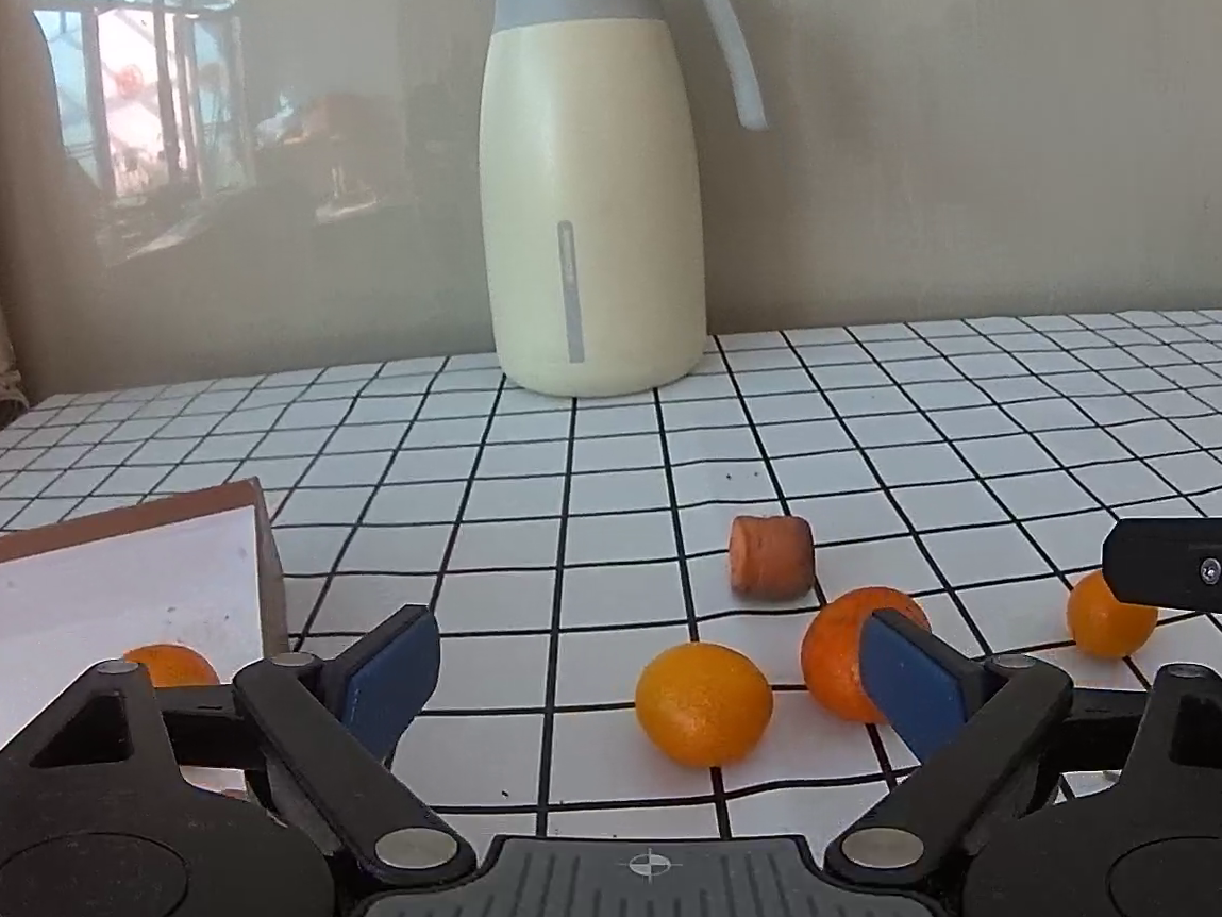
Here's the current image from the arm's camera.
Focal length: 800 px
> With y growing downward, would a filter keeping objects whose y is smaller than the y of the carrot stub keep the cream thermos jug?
Yes
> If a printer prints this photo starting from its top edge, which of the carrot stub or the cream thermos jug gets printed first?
The cream thermos jug
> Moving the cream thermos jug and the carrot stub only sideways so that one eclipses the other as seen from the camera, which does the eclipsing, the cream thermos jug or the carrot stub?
The carrot stub
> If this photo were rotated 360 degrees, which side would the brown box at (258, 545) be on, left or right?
Left
